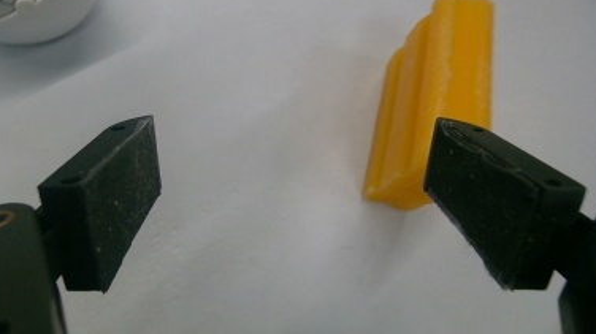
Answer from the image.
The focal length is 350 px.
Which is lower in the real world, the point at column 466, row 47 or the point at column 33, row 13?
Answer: the point at column 33, row 13
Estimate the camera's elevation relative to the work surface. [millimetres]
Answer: 189 mm
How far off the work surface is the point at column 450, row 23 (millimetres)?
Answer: 67 mm
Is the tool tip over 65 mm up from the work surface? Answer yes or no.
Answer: yes
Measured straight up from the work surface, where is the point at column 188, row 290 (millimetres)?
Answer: 0 mm
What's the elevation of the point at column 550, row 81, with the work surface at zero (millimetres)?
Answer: 0 mm
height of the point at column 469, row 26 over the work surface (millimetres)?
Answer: 68 mm
